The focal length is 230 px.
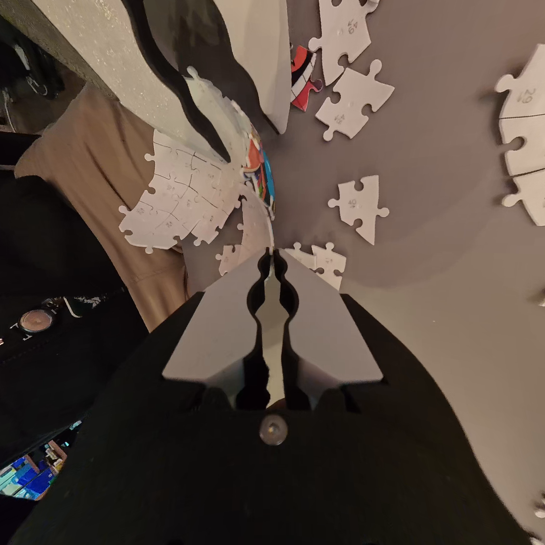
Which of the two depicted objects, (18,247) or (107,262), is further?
(107,262)

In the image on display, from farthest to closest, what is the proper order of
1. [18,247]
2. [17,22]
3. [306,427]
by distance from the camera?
[18,247] > [17,22] > [306,427]

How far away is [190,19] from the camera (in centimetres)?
15.3

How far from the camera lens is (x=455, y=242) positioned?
12.9cm

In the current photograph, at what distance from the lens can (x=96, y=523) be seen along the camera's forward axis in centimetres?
3.8

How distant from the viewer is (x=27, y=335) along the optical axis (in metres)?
0.251

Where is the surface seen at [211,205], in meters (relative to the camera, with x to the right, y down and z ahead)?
(-0.051, -0.056, 0.190)

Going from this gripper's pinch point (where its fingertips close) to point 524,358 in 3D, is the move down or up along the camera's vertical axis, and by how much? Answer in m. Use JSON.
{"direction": "down", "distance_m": 0.065}

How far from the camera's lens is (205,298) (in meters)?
0.092

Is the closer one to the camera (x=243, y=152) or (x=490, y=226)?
(x=490, y=226)

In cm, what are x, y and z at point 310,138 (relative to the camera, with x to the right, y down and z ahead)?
(2.4, -8.5, 14.5)

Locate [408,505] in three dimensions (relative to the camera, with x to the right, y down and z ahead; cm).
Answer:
(2.4, 4.1, 4.0)

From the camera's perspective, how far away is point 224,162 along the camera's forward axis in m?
0.138

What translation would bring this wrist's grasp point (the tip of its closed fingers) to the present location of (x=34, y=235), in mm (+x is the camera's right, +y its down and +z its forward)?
(-278, -29, 114)

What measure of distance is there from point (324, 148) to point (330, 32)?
53 millimetres

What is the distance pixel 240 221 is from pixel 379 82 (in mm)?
123

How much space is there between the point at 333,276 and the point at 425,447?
4.91 inches

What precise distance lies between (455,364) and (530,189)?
11.1 cm

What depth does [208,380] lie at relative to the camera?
63 millimetres

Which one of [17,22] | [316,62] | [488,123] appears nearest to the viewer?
[17,22]

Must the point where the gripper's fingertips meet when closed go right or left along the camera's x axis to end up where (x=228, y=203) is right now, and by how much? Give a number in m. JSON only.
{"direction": "left", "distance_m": 0.036}

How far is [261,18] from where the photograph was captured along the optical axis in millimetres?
82

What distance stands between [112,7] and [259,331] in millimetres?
119

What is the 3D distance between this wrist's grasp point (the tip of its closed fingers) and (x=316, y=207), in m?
0.043

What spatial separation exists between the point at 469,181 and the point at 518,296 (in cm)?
6.8

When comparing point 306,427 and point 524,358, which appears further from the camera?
point 524,358

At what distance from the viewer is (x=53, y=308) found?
0.266 metres
